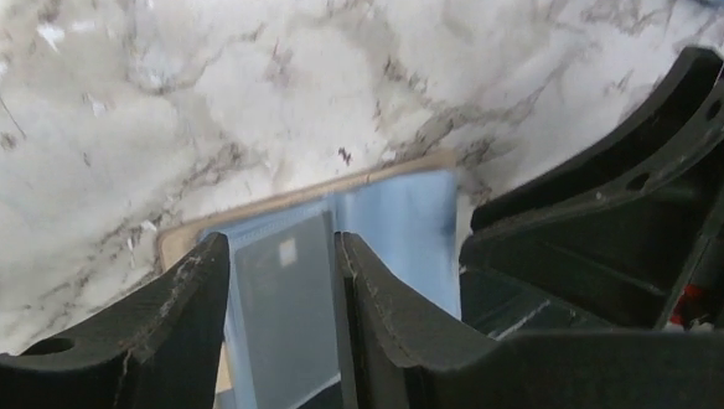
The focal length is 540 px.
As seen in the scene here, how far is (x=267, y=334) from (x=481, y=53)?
180 mm

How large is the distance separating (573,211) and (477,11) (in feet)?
0.393

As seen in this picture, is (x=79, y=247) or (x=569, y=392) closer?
(x=569, y=392)

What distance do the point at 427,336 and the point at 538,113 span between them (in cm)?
27.6

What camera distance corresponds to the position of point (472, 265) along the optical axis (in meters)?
0.248

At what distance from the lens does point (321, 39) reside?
0.747 feet

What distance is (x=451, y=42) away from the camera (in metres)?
0.273

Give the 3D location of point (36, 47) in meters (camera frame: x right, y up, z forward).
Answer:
(-0.107, 0.052, 0.164)

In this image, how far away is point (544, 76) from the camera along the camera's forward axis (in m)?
0.322

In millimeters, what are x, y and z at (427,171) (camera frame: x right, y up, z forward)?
(32, 17, 277)

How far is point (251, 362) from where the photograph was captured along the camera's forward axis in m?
0.224

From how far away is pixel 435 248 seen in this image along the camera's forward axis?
27.8 cm

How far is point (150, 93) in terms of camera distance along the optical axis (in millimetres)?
190

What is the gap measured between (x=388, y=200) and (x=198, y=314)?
16.1cm

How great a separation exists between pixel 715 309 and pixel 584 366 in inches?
8.22

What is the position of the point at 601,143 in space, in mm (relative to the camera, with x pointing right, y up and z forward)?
(104, 27, 243)

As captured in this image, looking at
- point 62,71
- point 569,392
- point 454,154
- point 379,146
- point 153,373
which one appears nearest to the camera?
point 569,392

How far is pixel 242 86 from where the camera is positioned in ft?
0.692

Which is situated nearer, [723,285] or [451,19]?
[723,285]

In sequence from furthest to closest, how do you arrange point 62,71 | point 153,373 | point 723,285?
1. point 723,285
2. point 62,71
3. point 153,373

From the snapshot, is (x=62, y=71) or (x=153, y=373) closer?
(x=153, y=373)

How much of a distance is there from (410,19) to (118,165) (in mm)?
149

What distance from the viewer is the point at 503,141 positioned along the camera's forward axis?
316 millimetres
